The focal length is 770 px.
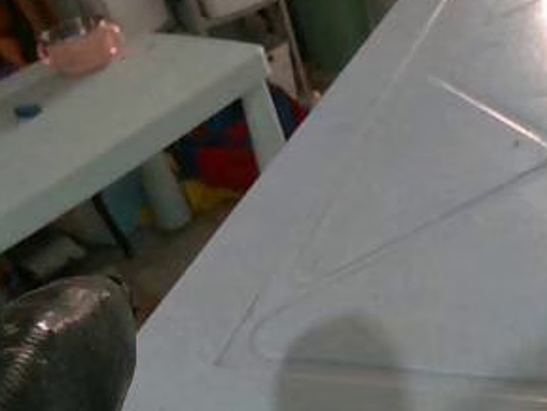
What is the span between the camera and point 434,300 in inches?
6.82

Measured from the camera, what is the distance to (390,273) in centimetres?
18.6

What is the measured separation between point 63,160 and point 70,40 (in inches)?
14.27

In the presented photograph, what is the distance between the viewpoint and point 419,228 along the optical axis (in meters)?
0.20

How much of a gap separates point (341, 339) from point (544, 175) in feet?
0.27

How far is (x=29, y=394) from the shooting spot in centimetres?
7.2

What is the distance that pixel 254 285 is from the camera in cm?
19.3

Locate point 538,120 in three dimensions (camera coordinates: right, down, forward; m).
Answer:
(0.083, -0.027, 0.241)

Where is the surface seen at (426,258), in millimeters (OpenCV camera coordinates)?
(38, 13, 189)

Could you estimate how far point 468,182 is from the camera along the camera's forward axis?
0.714 feet

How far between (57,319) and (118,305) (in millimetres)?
18

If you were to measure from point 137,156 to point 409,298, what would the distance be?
95.0 cm

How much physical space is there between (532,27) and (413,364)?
206mm

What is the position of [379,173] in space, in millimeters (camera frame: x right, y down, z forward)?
(32, -9, 233)

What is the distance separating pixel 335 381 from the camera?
156 mm

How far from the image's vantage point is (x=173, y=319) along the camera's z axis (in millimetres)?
187

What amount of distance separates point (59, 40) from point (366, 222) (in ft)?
4.13

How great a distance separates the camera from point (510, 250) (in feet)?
0.60
